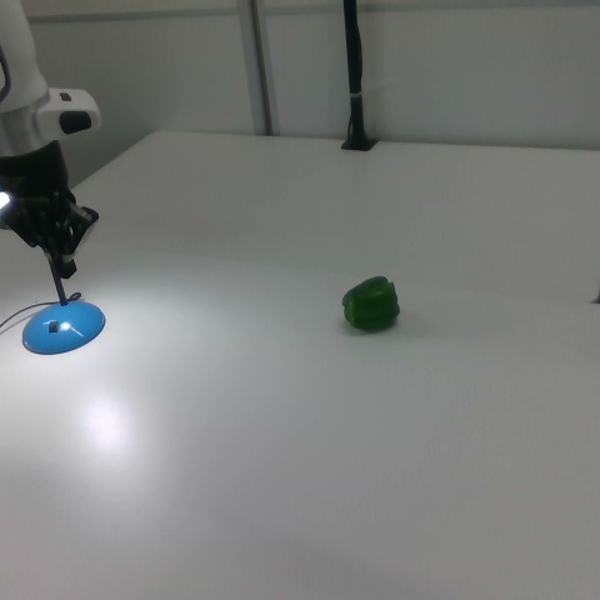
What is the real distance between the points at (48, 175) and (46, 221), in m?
0.062
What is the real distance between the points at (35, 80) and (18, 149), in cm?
7.2
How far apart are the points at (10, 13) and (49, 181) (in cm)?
17.6
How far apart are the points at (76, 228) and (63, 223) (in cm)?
2.2
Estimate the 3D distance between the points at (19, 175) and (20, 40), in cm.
14.0
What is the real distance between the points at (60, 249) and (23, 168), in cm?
12.0
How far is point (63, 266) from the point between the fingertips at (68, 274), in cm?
2.3
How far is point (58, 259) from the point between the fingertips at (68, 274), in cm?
3.3
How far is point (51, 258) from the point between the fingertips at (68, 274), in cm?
3.3
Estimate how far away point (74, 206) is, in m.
0.852
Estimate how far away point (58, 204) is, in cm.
84.3
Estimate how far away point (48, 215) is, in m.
0.851
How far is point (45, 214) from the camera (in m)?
0.848
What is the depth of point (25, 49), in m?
0.745
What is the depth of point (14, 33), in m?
0.728
